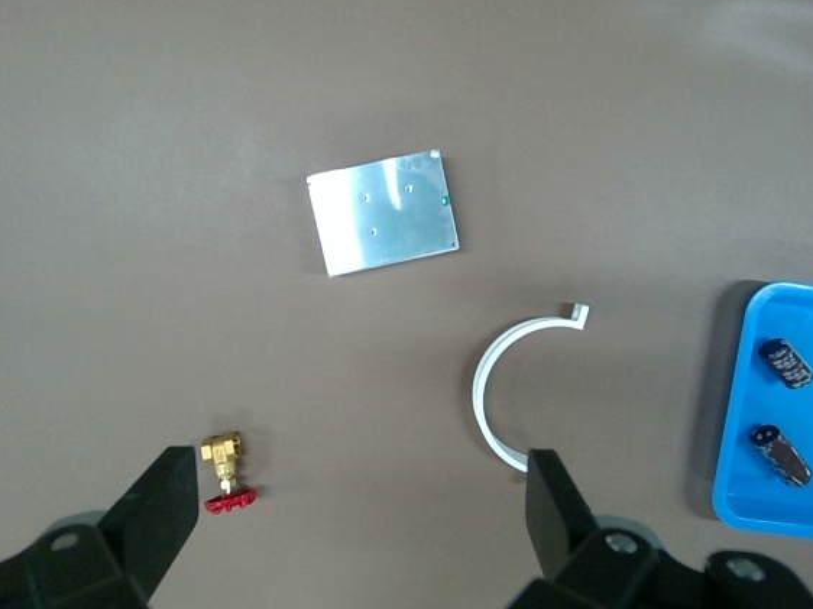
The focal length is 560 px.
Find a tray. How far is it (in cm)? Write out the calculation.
Position in the image: (739, 493)
Edge pixels: (783, 282), (783, 534)
Apparent size = 534 - 282 = 252 px
Real size ≈ 26.5 cm
Depth = focal length · real size / apparent size = 560 · 26.5 / 252 = 58.9 cm
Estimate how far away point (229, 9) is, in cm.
56.0
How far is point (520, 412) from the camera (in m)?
0.60
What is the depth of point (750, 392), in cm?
59.8
